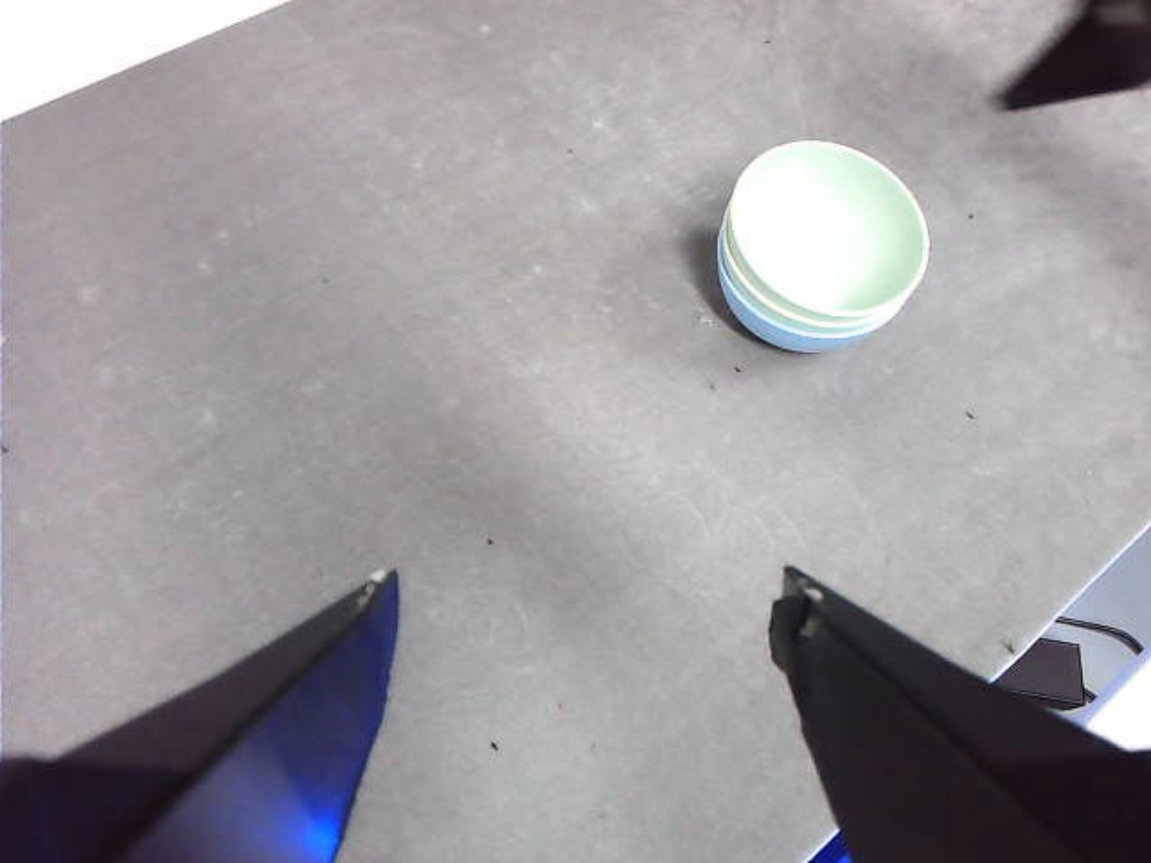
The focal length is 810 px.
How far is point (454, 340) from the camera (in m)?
0.59
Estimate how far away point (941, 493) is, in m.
0.56
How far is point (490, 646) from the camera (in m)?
0.49
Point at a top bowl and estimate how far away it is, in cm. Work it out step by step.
Position in the image: (829, 229)
Opposite edges: (734, 188), (922, 269)
Apparent size = √((922 − 734)² + (269 − 188)²) = 205 px
Physical size ≈ 14.1 cm
Distance = focal length × physical size / apparent size = 810 × 14.1 / 205 = 55.7 cm
